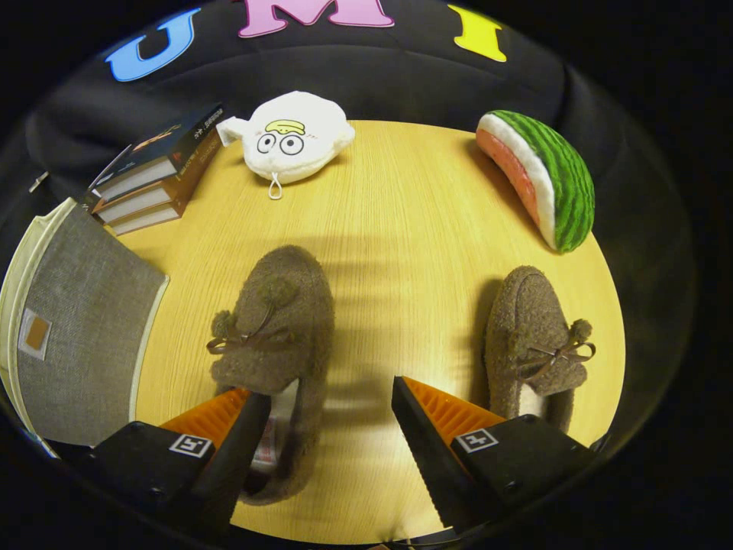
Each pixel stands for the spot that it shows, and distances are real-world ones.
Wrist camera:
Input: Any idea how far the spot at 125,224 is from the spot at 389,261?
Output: 16.6 inches
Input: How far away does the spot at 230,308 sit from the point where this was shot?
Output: 9.2 inches
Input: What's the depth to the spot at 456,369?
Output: 8.3 inches
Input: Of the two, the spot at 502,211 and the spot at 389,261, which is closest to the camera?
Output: The spot at 389,261
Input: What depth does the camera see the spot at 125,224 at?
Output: 10.2 inches
